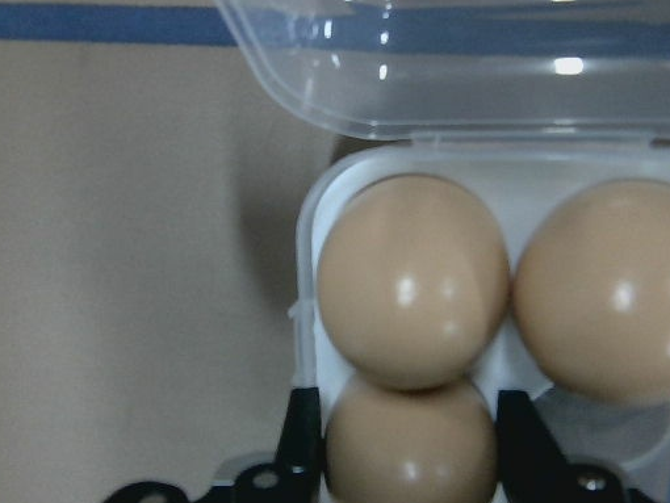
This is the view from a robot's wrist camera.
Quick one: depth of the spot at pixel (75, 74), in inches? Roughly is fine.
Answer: about 7 inches
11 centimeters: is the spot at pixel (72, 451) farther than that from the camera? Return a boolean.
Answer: true
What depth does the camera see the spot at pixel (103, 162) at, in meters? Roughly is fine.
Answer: about 0.18 meters
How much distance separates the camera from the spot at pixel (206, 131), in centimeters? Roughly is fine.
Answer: about 17 centimeters
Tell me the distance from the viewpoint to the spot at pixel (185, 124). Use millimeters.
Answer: about 175 millimeters
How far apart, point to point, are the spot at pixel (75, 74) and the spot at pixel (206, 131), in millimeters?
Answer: about 41 millimeters
